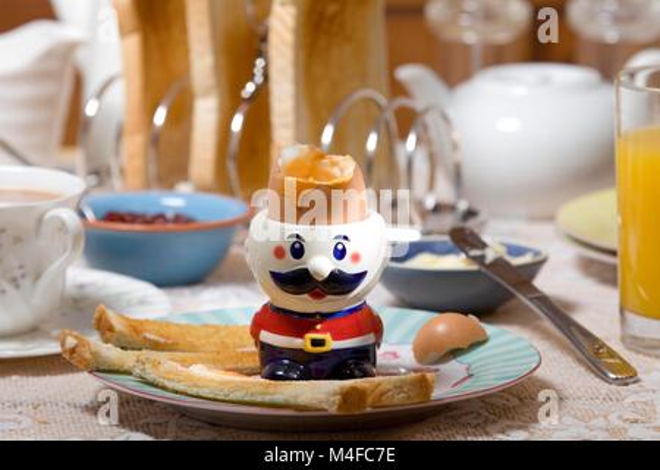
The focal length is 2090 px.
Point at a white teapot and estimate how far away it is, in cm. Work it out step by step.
Pixel: (527, 132)
Endpoints: (396, 77), (613, 162)
Apparent size = √((613 − 396)² + (162 − 77)²) = 233 px
Physical size ≈ 14.8 cm
Depth = focal length × physical size ÷ apparent size = 2090 × 14.8 ÷ 233 = 132.8 cm
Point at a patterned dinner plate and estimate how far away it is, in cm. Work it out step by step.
Pixel: (393, 351)
Endpoints: (99, 378), (539, 364)
Apparent size = √((539 − 99)² + (378 − 364)²) = 440 px
Physical size ≈ 19.4 cm
Depth = focal length × physical size ÷ apparent size = 2090 × 19.4 ÷ 440 = 92.2 cm
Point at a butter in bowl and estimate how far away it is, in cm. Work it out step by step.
Pixel: (452, 275)
Endpoints: (382, 278), (537, 273)
Apparent size = √((537 − 382)² + (278 − 273)²) = 155 px
Physical size ≈ 8.0 cm
Depth = focal length × physical size ÷ apparent size = 2090 × 8.0 ÷ 155 = 107.9 cm
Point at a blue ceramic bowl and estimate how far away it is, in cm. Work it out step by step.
Pixel: (163, 240)
Endpoints: (85, 240), (248, 218)
Apparent size = √((248 − 85)² + (240 − 218)²) = 164 px
Physical size ≈ 9.1 cm
Depth = focal length × physical size ÷ apparent size = 2090 × 9.1 ÷ 164 = 116.0 cm
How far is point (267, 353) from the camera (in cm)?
90.7
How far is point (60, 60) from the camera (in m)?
1.404
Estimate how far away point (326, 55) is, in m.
1.307
